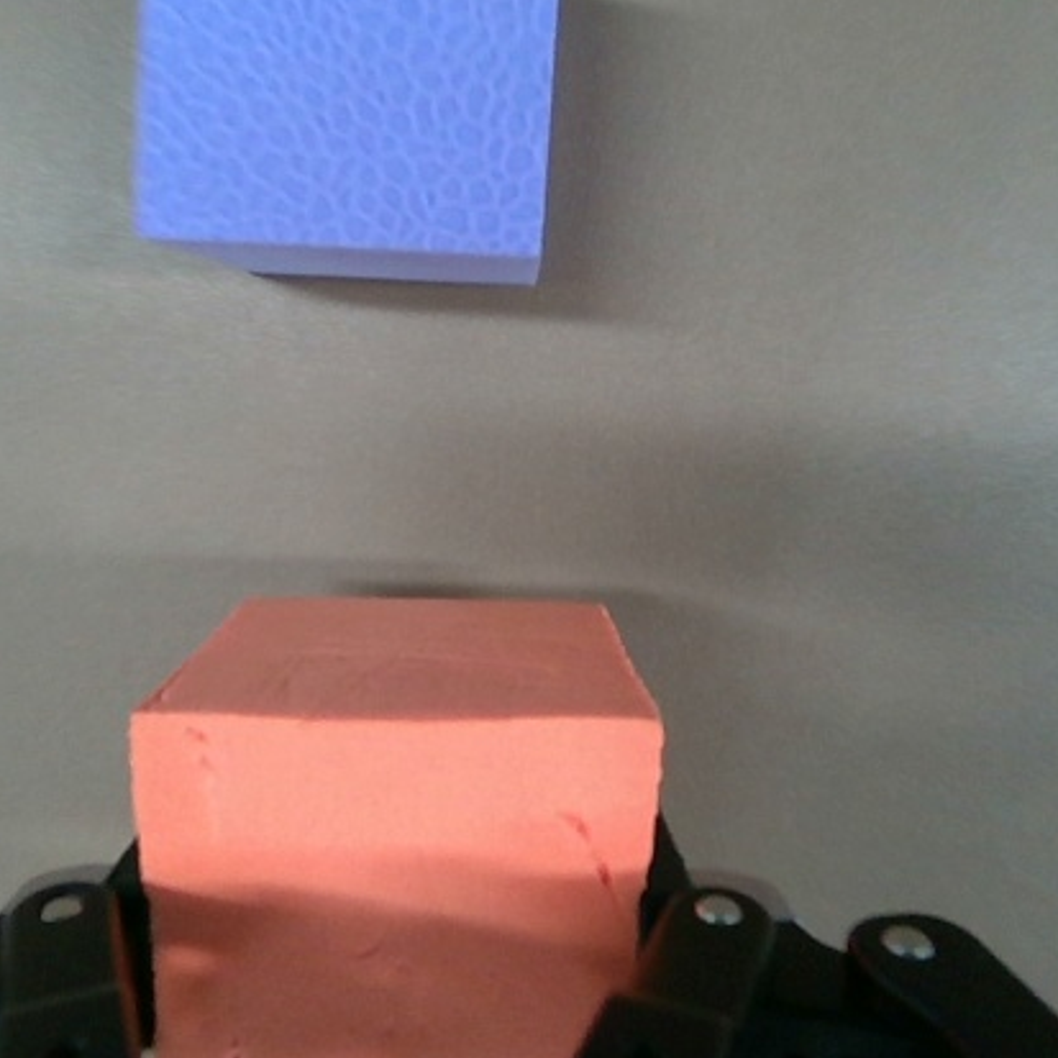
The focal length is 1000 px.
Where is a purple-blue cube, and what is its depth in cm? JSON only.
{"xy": [352, 3], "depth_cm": 14.1}
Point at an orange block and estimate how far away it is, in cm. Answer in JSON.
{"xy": [398, 795], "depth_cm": 11.4}
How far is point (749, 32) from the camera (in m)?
0.195
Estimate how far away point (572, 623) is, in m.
0.161
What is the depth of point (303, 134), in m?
0.144
